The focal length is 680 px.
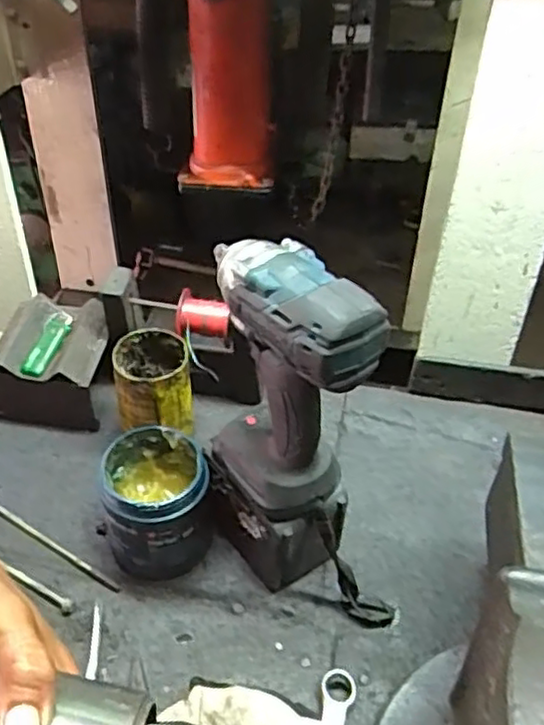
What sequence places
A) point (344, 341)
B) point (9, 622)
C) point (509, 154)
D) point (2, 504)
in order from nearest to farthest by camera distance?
point (9, 622) → point (344, 341) → point (2, 504) → point (509, 154)

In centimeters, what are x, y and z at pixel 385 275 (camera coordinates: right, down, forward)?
(41.6, -33.4, 266.1)

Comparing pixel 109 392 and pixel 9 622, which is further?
pixel 109 392

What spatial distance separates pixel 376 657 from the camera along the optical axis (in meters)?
0.553

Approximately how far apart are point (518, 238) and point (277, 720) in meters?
0.542

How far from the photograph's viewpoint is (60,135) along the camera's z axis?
3.571 ft

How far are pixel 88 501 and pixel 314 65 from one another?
1.958 feet

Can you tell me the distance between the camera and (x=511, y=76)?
0.662 meters

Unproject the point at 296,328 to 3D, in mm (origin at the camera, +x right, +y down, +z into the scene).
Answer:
(12, -21, 412)

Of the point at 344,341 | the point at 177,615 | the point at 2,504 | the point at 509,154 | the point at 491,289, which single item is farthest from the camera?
the point at 491,289

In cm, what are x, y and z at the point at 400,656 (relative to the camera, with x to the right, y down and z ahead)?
(9.7, 23.2, 55.9)

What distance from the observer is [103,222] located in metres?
1.188

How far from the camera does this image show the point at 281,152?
0.936m

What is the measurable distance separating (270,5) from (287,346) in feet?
1.710

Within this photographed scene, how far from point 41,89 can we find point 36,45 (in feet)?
0.231

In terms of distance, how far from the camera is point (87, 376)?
2.253 ft

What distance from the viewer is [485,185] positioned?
0.737 m

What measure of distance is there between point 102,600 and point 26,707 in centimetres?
32.5

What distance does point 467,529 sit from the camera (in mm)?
665

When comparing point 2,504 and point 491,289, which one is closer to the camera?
point 2,504

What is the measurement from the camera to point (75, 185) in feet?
3.762

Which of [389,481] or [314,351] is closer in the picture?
[314,351]

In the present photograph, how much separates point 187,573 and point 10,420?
0.279m
